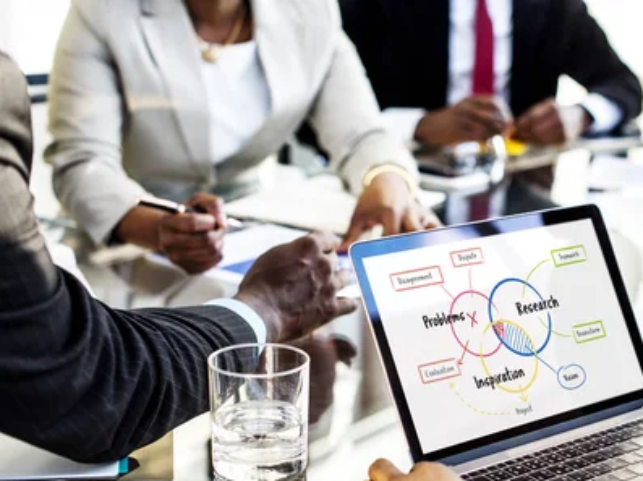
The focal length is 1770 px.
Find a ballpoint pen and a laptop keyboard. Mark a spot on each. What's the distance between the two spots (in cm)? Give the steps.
Ballpoint pen: pixel (182, 209), depth ~ 207.0 cm
Laptop keyboard: pixel (595, 465), depth ~ 150.2 cm
Offset across the image ~ 51.5 cm
Depth offset = 207.0 - 150.2 = 56.8 cm
Total distance = sqrt(offset across the image**2 + depth offset**2) = sqrt(51.5**2 + 56.8**2) = 76.7 cm
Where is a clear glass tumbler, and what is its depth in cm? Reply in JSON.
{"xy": [259, 412], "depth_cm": 148.1}
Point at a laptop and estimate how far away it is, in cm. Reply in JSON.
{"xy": [540, 381], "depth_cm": 155.1}
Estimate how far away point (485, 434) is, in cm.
150.5
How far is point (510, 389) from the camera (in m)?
1.532
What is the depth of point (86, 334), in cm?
147.0
